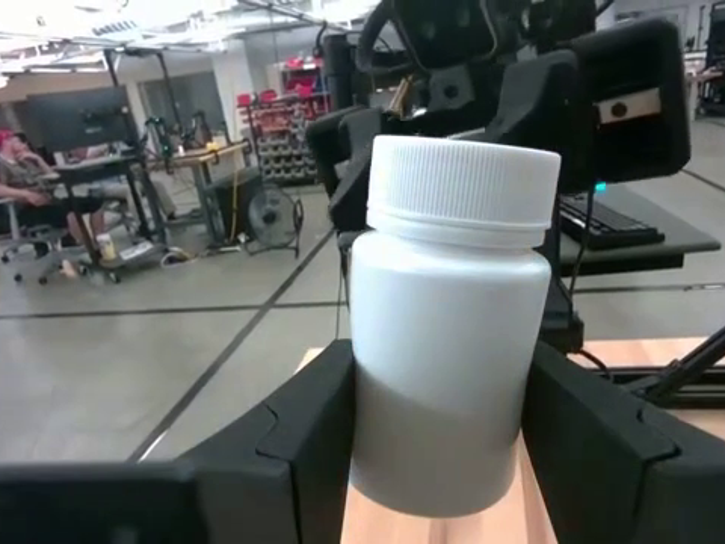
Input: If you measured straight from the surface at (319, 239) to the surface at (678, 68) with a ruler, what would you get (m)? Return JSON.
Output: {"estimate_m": 4.34}
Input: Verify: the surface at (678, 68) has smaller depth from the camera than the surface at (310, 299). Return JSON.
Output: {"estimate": true}
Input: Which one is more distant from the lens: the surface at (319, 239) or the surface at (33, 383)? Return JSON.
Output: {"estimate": "surface at (319, 239)"}
